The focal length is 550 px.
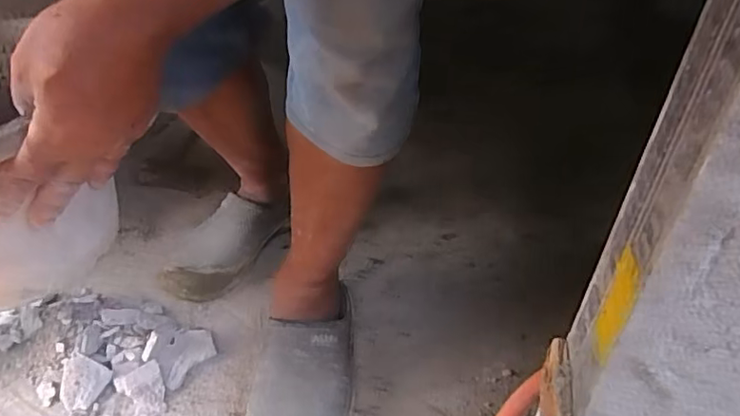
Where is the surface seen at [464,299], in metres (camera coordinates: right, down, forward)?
(0.128, 0.124, 0.748)

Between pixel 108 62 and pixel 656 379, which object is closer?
pixel 656 379

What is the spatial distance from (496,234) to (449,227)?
0.236 feet

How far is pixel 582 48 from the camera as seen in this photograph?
2356mm

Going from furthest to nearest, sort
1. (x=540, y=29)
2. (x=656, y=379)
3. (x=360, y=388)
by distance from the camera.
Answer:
(x=540, y=29) → (x=360, y=388) → (x=656, y=379)

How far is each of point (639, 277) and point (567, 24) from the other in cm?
235.7

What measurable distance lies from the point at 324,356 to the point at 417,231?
32.6 centimetres

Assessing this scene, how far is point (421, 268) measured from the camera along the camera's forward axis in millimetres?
803

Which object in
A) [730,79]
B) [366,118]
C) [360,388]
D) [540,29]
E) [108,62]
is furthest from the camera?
[540,29]

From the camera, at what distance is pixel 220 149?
2.263 ft

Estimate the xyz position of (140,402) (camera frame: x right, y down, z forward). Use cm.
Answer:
(-23.6, 20.0, 56.9)

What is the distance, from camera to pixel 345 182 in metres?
0.498

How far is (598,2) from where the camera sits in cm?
233.1

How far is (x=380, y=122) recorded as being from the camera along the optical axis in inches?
17.12

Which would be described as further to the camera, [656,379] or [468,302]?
[468,302]

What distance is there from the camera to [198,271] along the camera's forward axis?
687 millimetres

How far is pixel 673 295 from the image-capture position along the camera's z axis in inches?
9.49

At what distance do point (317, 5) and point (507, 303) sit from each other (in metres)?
0.500

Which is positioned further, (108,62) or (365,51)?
(365,51)

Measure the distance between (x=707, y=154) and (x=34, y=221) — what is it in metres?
0.401

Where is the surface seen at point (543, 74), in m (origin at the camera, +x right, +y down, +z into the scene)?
(0.747, -0.575, 2.381)

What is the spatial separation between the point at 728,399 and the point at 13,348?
2.184ft

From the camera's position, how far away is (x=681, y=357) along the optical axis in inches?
10.16
